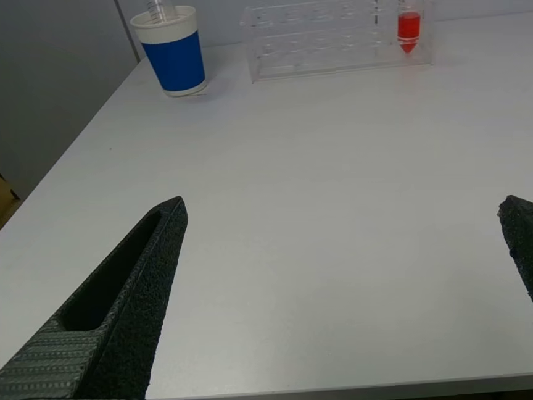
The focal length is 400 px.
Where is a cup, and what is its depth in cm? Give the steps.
Position in the image: (169, 37)
Edges: (147, 57), (200, 46)
Size in the image = √((200 − 147)² + (57 − 46)²) = 54 px
Real size ≈ 6.6 cm
Distance = focal length × real size ÷ size in the image = 400 × 6.6 ÷ 54 = 48.9 cm
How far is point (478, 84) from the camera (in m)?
0.461
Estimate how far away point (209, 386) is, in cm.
22.9
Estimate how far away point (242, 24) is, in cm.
62.0
